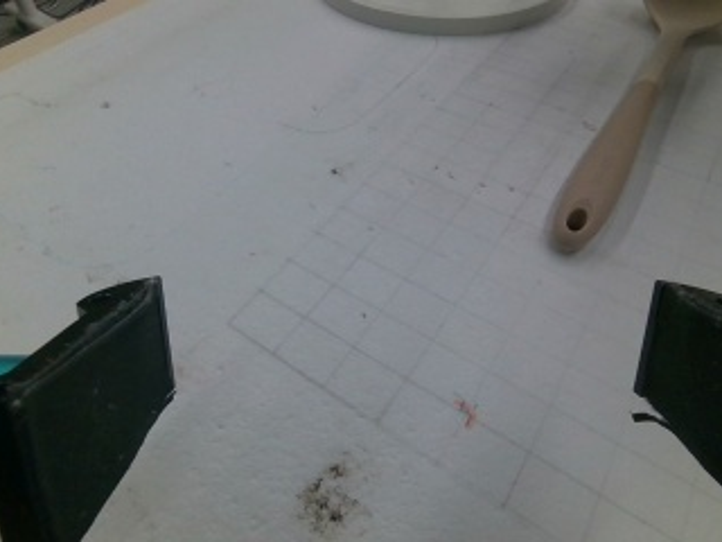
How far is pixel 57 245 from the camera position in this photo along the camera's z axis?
8.81 inches

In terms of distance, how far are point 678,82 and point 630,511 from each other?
10.59 inches

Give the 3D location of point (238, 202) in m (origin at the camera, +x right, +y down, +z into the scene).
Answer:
(-0.061, -0.034, 0.241)

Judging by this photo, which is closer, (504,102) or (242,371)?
(242,371)

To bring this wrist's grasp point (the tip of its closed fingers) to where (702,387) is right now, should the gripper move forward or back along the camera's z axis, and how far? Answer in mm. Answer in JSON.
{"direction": "back", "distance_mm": 31}

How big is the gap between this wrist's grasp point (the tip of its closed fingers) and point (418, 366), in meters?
0.078

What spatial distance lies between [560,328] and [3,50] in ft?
1.316

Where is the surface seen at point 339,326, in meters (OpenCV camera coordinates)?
(-0.009, 0.022, 0.196)

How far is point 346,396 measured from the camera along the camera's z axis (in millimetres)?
177

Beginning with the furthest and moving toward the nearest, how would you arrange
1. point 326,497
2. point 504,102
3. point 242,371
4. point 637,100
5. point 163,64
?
point 163,64, point 504,102, point 637,100, point 242,371, point 326,497

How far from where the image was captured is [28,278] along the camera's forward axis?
211 millimetres

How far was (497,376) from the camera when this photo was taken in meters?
0.182

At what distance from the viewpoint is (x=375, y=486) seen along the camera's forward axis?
15.8cm

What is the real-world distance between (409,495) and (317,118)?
0.208m

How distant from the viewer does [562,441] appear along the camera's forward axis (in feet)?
0.547

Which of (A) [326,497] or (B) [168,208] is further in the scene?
(B) [168,208]

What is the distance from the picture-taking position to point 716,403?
0.079m

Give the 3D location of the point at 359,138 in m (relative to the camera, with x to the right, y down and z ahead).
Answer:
(-0.001, -0.073, 0.272)

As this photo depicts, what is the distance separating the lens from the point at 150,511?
153 millimetres

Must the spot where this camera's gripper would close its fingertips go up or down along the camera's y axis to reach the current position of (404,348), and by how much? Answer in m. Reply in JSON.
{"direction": "down", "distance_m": 0.022}

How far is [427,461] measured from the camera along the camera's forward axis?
16.3 cm

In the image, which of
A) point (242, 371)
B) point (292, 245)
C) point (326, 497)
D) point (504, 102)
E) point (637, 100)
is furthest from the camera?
point (504, 102)

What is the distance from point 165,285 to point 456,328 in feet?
0.405

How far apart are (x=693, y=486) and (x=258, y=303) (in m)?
0.166

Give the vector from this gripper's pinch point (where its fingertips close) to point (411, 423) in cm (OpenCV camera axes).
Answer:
(1.0, 4.6, 5.7)

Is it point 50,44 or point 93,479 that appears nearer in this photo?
point 93,479
